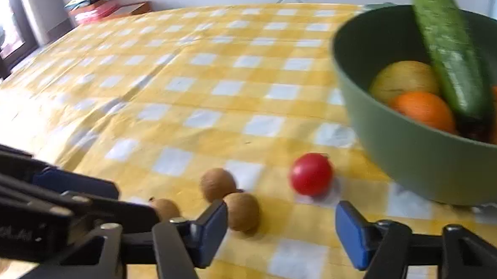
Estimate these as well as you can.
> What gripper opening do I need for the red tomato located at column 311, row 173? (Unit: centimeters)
2.8 centimeters
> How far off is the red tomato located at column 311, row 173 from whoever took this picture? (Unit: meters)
0.203 meters
